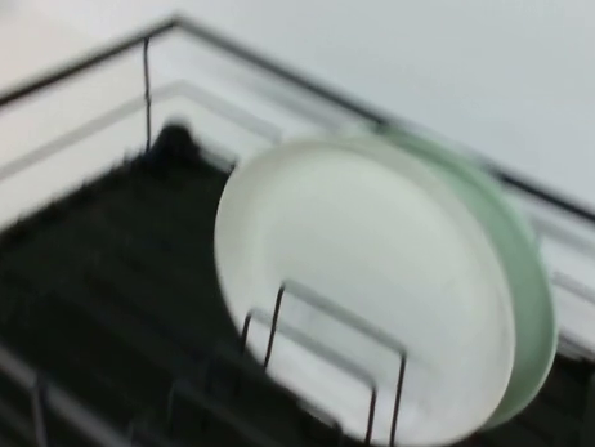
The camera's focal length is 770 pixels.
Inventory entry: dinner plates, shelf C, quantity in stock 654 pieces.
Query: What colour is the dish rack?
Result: The dish rack is black.
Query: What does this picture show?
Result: A blurry view of a black dish rack with a white plate and a pale green plate standing upright in it.
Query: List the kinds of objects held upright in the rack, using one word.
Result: Plates
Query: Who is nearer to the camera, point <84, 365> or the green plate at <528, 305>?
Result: It's the green plate at <528, 305>.
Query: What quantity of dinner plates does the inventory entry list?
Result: 654 pieces
